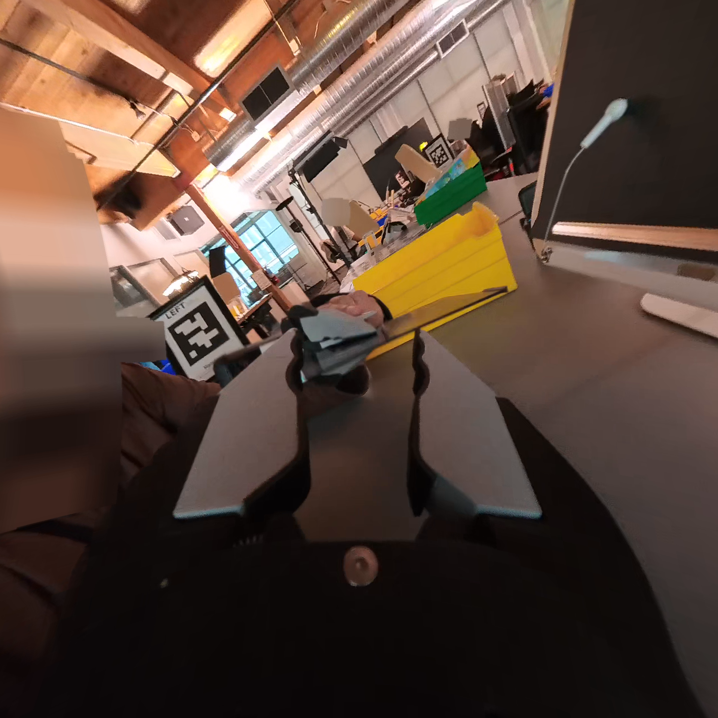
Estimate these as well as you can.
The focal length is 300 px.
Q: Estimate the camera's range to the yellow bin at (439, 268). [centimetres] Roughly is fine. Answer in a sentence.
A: Along the camera's viewing axis, the yellow bin at (439, 268) is 42 centimetres out.
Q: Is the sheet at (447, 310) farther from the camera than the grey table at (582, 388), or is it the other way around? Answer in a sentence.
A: As for the sheet at (447, 310) and the grey table at (582, 388), the farther away is the grey table.
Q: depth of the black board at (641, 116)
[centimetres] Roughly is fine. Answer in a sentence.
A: Looking through the camera, the black board at (641, 116) is about 17 centimetres away.
